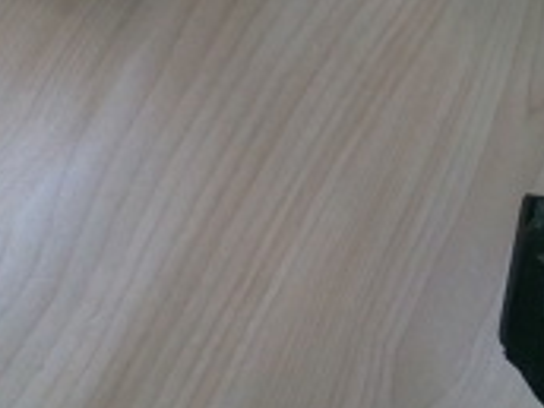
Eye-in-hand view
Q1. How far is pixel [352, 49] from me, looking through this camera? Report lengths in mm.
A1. 251 millimetres

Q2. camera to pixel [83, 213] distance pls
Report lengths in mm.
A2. 201 millimetres

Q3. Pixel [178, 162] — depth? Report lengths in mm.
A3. 216 millimetres

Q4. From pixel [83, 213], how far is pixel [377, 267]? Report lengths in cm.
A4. 9.4 centimetres

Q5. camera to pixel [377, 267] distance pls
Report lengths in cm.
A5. 22.5 centimetres

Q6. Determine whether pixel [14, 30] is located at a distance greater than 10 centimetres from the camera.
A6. yep

